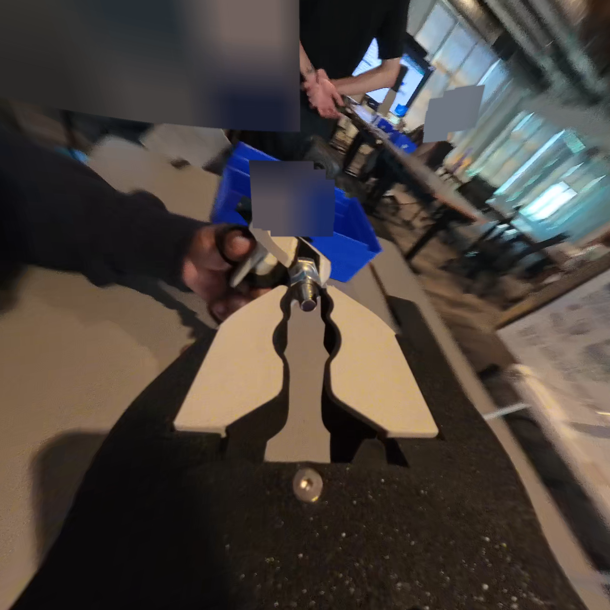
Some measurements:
(1) What distance separates pixel (340, 453) from the camera in inches? Use a full sentence.
Solution: The photo places pixel (340, 453) at a depth of 11.7 in.
(2) Work out how far pixel (410, 142) is from the camera's viewpoint. Report lengths in inches. Use a full sentence.
Solution: From where the picture was taken, pixel (410, 142) is about 115.2 in away.
(3) Say which is more distant from the camera: pixel (73, 176) or pixel (525, 466). Use a full sentence.
Solution: Of the two, pixel (73, 176) and pixel (525, 466), the farther is pixel (525, 466).
(4) depth check: pixel (110, 133) vs pixel (525, 486), which is farther
Use a full sentence.
Solution: Comparing how far pixel (110, 133) and pixel (525, 486) are from the camera, the farther is pixel (110, 133).
